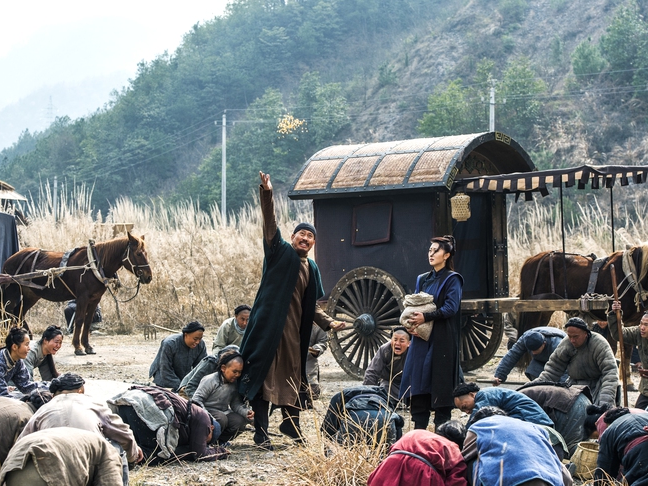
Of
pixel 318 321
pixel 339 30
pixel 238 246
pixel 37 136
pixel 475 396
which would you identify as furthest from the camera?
pixel 37 136

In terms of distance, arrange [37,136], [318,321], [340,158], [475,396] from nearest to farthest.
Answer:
[475,396]
[318,321]
[340,158]
[37,136]

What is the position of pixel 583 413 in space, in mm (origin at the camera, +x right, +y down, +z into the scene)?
(1938, 1273, 6698)

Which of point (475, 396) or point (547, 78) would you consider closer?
point (475, 396)

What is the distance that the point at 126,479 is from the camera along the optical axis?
5.11 m

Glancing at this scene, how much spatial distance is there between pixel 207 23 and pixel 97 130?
11.5 metres

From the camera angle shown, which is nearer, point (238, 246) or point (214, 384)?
point (214, 384)

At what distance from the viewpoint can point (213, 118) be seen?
48916 millimetres

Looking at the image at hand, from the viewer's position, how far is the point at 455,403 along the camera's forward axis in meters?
6.32

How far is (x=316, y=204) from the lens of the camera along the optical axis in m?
10.9

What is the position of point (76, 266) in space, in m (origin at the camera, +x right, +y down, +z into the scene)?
(-3.52, 0.33, 12.81)

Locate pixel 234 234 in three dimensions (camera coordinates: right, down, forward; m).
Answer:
(-1.76, -0.17, 17.68)

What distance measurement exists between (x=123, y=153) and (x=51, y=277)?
117 ft

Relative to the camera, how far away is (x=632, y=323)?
33.0ft

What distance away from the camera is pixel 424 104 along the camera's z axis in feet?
135

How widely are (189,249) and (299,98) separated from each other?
27.7m

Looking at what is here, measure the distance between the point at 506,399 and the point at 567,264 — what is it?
5208mm

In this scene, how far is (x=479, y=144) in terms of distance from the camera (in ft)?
33.2

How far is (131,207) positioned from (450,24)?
3068 cm

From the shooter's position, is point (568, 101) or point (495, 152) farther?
point (568, 101)

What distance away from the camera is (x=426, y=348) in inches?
266

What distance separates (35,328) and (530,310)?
9852 mm

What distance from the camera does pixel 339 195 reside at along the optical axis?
413 inches
